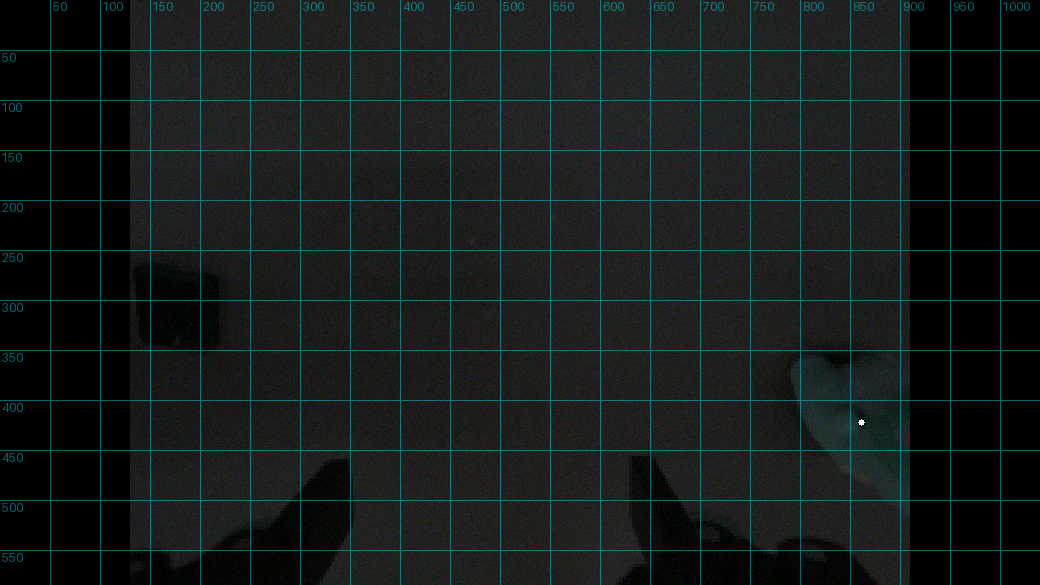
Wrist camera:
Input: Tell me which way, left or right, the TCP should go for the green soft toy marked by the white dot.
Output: right
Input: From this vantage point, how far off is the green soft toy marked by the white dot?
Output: 15.7 inches
